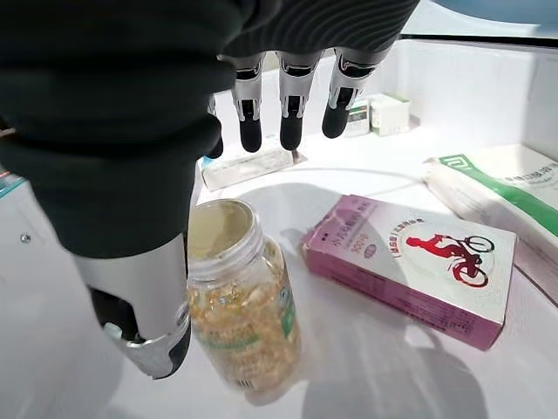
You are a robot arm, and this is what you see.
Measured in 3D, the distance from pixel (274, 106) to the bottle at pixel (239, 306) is 36cm.
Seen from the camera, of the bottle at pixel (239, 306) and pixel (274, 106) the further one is pixel (274, 106).
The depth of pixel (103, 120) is 4cm.
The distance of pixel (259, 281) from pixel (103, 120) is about 8cm.
